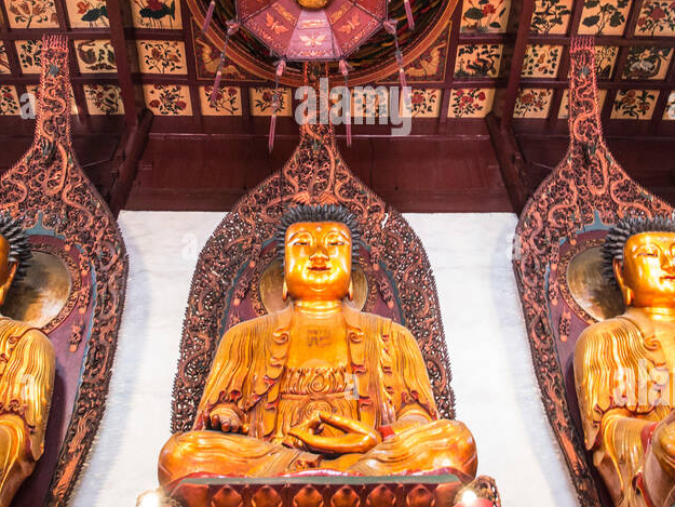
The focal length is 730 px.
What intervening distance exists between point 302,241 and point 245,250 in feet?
2.29

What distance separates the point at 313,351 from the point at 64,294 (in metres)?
2.06

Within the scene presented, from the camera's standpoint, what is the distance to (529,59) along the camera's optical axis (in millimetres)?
7226

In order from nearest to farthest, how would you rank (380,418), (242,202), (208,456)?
(208,456) < (380,418) < (242,202)

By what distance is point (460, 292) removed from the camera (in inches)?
240

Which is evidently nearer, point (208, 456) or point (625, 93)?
point (208, 456)

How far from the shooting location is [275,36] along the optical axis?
5698 mm

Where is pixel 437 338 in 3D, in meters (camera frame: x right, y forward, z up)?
(0.70, 5.20, -0.58)

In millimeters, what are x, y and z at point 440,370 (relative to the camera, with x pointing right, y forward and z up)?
(686, 4990, -756)

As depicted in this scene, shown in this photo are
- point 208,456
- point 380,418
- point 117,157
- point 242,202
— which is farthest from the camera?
point 117,157

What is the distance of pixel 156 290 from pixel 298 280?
62.6 inches

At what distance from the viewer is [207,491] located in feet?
9.80

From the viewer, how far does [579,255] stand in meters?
5.73

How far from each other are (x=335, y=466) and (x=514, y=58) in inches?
188

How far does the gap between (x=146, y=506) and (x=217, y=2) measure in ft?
18.7

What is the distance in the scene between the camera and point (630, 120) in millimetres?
7582

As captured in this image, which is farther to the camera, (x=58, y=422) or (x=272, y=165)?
(x=272, y=165)

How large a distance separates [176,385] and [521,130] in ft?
14.7

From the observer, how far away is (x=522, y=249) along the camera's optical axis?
229 inches

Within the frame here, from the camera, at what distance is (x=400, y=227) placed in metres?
5.75

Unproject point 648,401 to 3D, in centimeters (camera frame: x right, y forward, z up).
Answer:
(189, 455, -88)

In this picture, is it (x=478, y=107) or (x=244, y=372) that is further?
(x=478, y=107)

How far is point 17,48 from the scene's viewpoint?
276 inches
